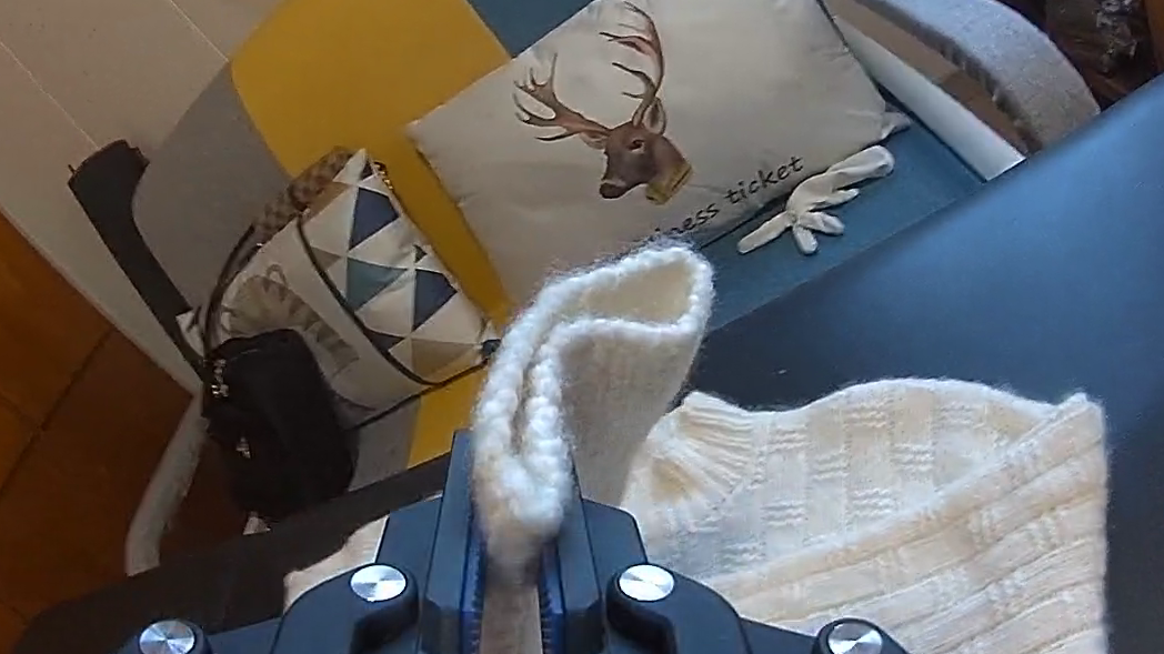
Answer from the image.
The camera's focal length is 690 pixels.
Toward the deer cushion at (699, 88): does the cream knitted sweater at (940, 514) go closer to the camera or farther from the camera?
farther
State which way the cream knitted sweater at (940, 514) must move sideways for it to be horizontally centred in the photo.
left
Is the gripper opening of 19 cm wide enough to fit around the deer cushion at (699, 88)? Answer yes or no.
no
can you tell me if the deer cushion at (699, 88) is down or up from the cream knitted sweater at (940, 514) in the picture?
up
